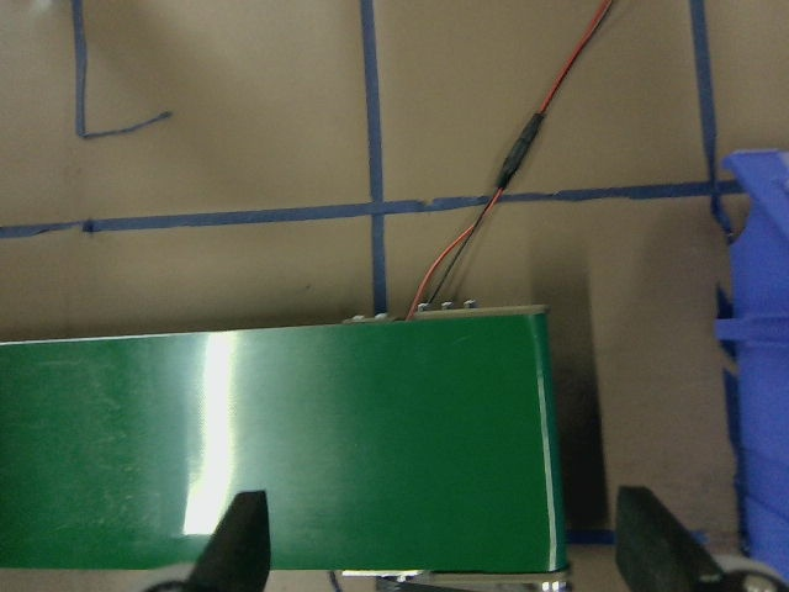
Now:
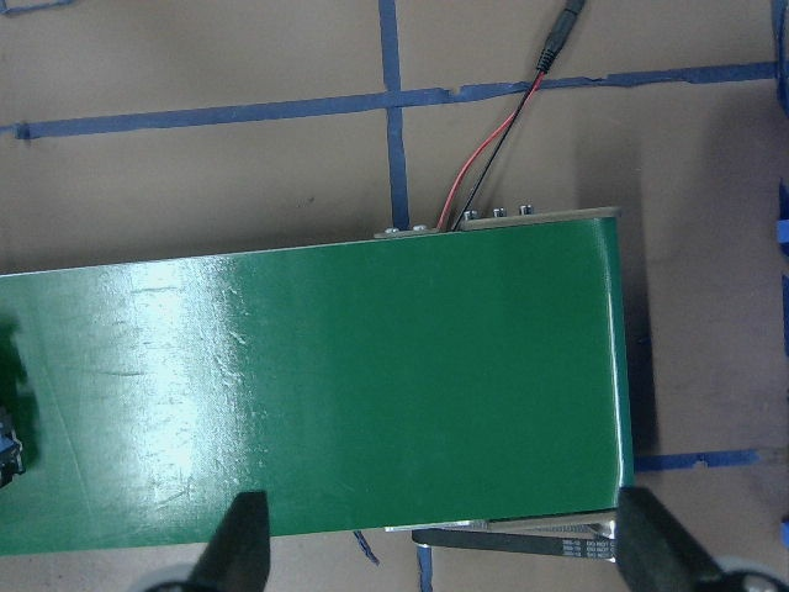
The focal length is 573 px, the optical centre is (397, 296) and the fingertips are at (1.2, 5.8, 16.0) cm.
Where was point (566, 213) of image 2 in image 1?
[503, 309]
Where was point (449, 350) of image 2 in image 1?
[404, 420]
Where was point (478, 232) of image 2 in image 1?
[428, 322]
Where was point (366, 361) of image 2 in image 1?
[335, 425]
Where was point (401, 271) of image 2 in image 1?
[364, 352]
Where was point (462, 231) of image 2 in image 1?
[415, 320]
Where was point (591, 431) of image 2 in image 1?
[525, 500]
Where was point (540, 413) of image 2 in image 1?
[481, 481]
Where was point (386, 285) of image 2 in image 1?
[352, 362]
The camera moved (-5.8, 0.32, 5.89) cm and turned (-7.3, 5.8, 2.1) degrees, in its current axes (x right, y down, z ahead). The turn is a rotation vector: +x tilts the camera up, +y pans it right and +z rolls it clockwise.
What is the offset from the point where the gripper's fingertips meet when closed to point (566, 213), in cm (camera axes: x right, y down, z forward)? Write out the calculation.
Match in image 1: (503, 309)
Lens distortion: small
Corrected for the turn = (503, 309) rotated by (7.3, -5.8, -2.1) degrees = (443, 233)
Parallax in x = 443 - 566 = -123 px
Pixels from centre = 443 - 397 = 46 px
Depth = (focal length * move right - pixels from centre * move ahead) / parallax = (573 * (-5.8) - 46 * 5.89) / (-123) = (-3323.4 - 270.94) / (-123) = -3594.34 / (-123) = 29.2 cm
Right of the camera = (x - centre x) * depth / focal length = (566 - 397) * 29.2 / 573 = 8.6 cm
Down from the camera = (y - centre y) * depth / focal length = (213 - 296) * 29.2 / 573 = -4.2 cm
Offset = (right, down, depth) - fingertips = (8.6, -4.2, 29.2) - (1.2, 5.8, 16.0) = (7.4, -10.0, 13.2) cm
Between the fingers? no
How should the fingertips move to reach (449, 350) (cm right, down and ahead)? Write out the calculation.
Match in image 1: (404, 420)
Lens distortion: small
Corrected for the turn = (404, 420) rotated by (7.3, -5.8, -2.1) degrees = (349, 346)
Parallax in x = 349 - 449 = -100 px
Pixels from centre = 349 - 397 = -48 px
Depth = (focal length * move right - pixels from centre * move ahead) / parallax = (573 * (-5.8) - (-48) * 5.89) / (-100) = (-3323.4 - (-282.72)) / (-100) = -3040.68 / (-100) = 30.4 cm
Right of the camera = (x - centre x) * depth / focal length = (449 - 397) * 30.4 / 573 = 2.8 cm
Down from the camera = (y - centre y) * depth / focal length = (350 - 296) * 30.4 / 573 = 2.9 cm
Offset = (right, down, depth) - fingertips = (2.8, 2.9, 30.4) - (1.2, 5.8, 16.0) = (1.6, -2.9, 14.4) cm
Between the fingers? no
